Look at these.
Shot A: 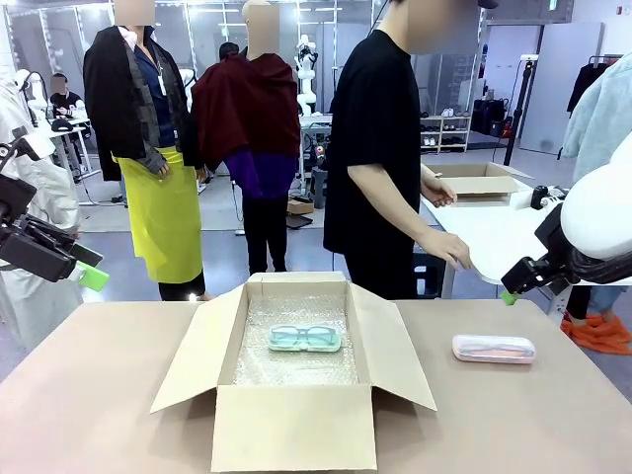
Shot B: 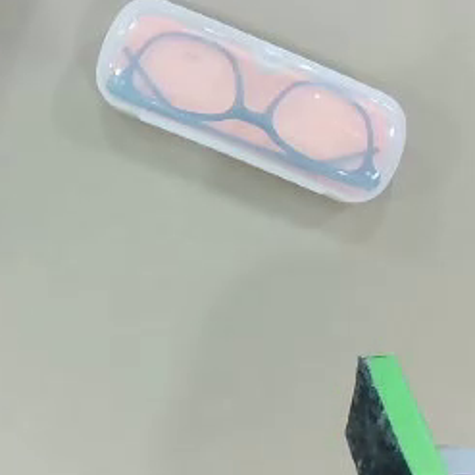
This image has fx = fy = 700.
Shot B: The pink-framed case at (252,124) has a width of 2.5 inches.
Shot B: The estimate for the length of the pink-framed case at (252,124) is 6.6 inches.
